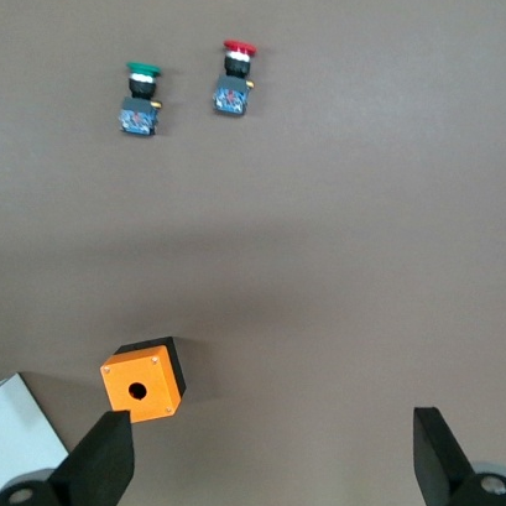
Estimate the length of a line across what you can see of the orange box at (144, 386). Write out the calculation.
Actual span ≈ 9.5 cm
Endpoints: (134, 344), (153, 418)
Apparent span = √((153 - 134)² + (418 - 344)²) = 76 px
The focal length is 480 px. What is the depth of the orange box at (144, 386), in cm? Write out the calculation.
Depth = focal length × actual span / apparent span = 480 × 9.5 / 76 = 60.0 cm
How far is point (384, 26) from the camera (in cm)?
55.5
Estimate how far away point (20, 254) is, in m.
0.600
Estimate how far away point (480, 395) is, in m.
0.638
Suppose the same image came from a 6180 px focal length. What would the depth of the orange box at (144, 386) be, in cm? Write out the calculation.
Depth = focal length × actual span / apparent span = 6180 × 9.5 / 76 = 772.5 cm
